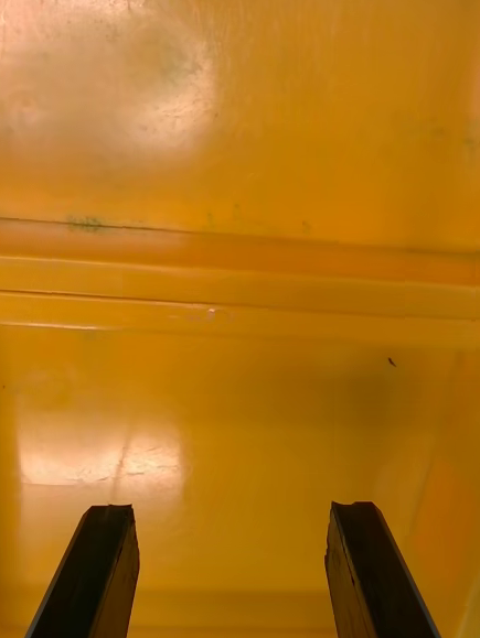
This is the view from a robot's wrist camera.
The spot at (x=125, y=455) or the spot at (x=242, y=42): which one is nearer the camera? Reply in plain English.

The spot at (x=242, y=42) is nearer the lens.

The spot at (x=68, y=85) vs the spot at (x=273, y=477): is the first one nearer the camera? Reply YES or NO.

YES

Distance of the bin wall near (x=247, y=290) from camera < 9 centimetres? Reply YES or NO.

NO

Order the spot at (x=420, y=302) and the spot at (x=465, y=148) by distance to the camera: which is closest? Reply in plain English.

The nearer one is the spot at (x=420, y=302).

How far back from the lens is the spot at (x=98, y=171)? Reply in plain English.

About 22.2 centimetres from the camera.

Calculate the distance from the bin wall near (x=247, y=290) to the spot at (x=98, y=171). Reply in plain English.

~10.8 centimetres

